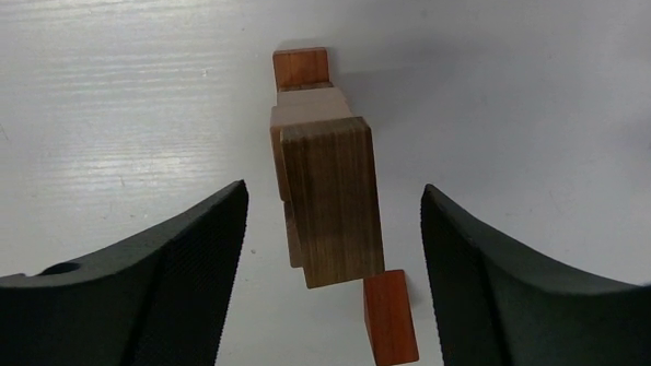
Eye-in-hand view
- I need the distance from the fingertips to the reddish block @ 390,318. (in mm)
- Looks like 180 mm.
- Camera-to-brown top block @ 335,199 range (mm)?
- Maybe 147 mm.
